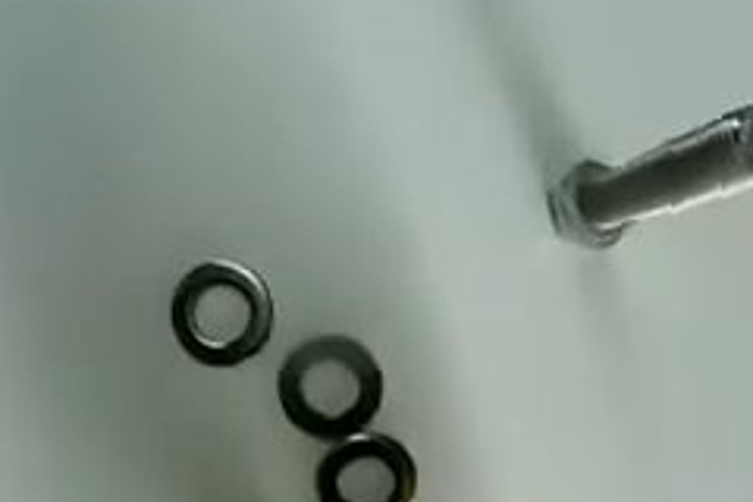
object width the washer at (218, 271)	0.019 meters
